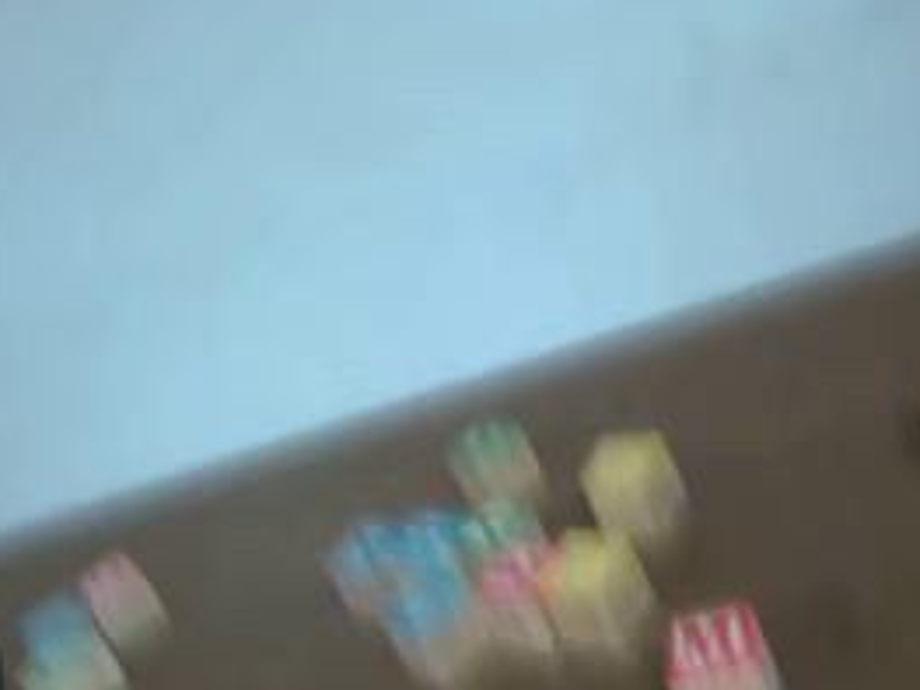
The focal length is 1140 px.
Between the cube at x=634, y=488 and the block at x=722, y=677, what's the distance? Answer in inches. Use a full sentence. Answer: In the real scene, the cube at x=634, y=488 and the block at x=722, y=677 are separated by 4.9in, point to point.
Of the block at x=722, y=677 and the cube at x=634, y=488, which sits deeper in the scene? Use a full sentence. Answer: Comparing the cube at x=634, y=488 and the block at x=722, y=677, the more distant object is the cube.
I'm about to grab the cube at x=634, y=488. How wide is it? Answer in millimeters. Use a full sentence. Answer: The cube at x=634, y=488 measures 38mm across.
